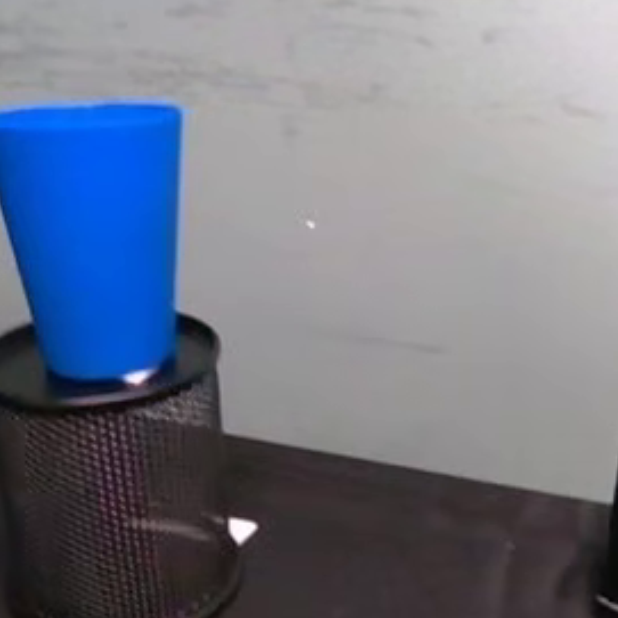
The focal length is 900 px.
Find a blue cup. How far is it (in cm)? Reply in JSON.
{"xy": [85, 176], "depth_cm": 26.0}
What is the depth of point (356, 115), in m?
0.65
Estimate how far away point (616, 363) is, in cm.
64.5
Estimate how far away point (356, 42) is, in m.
0.63
